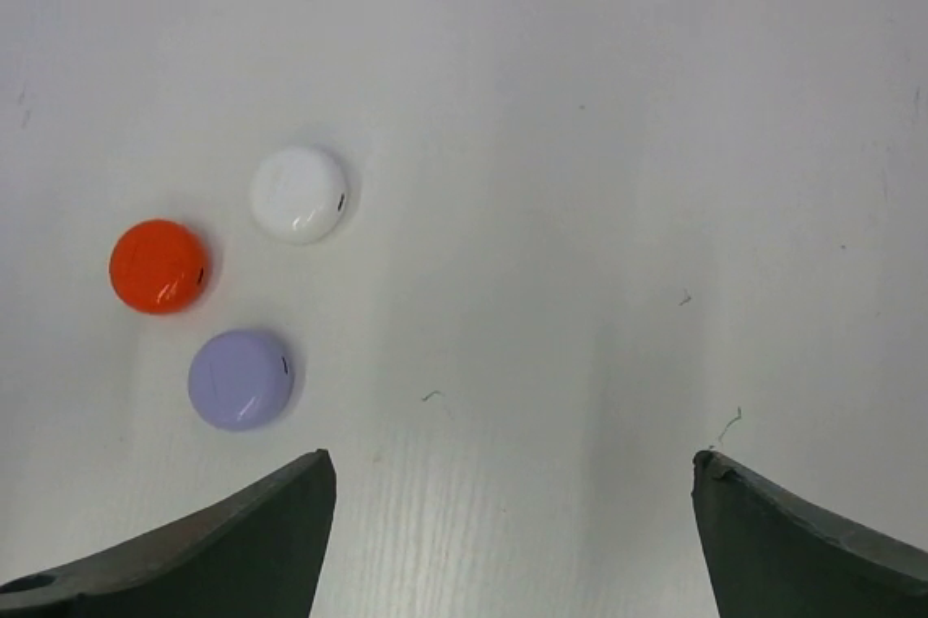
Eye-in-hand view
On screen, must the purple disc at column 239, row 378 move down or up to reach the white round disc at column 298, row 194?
Up.
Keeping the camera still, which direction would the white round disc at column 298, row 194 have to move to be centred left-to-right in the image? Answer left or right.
Right.
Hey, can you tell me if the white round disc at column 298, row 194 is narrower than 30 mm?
No.
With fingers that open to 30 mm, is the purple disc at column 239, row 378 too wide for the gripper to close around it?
Yes.
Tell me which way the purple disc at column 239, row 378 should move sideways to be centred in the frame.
Right.
